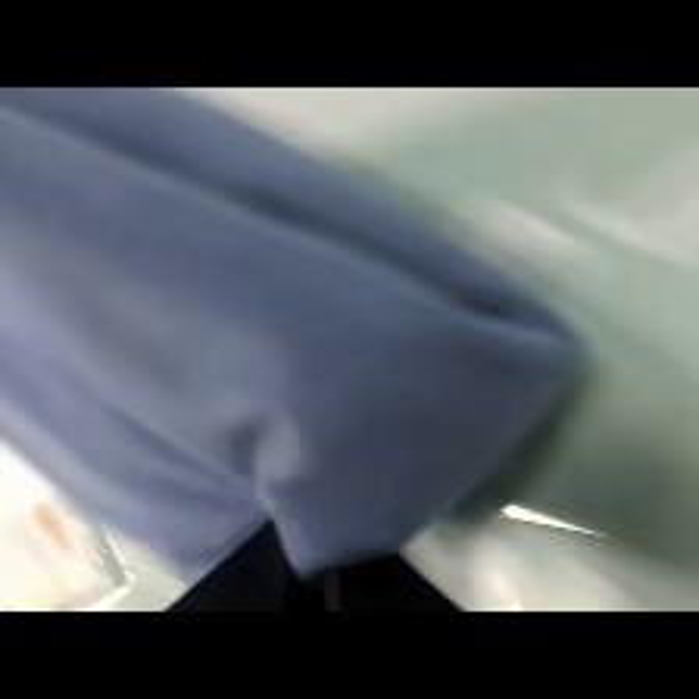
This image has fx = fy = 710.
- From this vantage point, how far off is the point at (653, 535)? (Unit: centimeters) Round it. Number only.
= 13
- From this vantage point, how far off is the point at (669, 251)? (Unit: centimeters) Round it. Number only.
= 10
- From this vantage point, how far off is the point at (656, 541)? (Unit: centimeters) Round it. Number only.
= 13
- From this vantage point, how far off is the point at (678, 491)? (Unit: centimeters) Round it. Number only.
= 12
